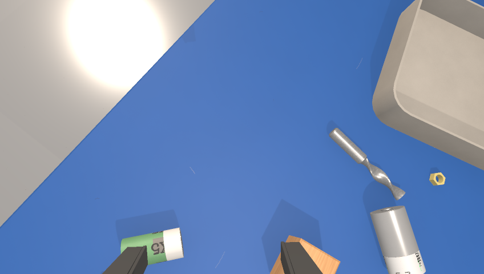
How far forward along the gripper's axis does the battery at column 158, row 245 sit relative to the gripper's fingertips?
4.5 inches
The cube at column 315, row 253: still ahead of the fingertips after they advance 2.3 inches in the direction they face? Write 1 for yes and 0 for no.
1
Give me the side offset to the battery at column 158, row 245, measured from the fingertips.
left by 2.1 inches
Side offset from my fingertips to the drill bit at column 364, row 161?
right by 5.8 inches
